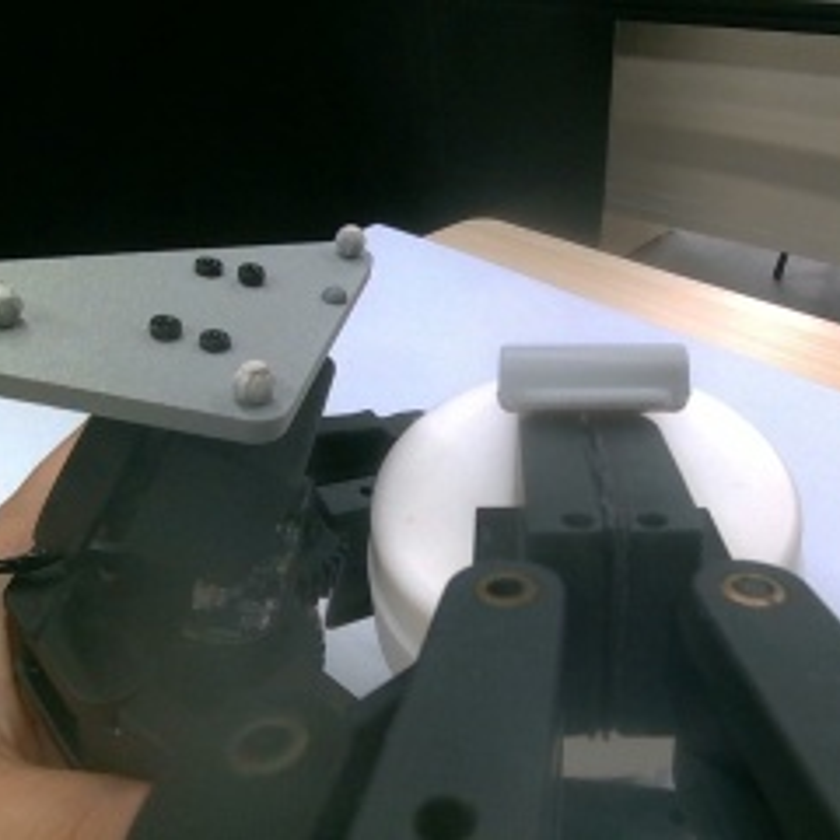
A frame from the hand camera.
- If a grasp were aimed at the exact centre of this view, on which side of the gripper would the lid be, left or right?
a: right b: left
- a
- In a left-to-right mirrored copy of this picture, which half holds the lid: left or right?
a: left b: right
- a
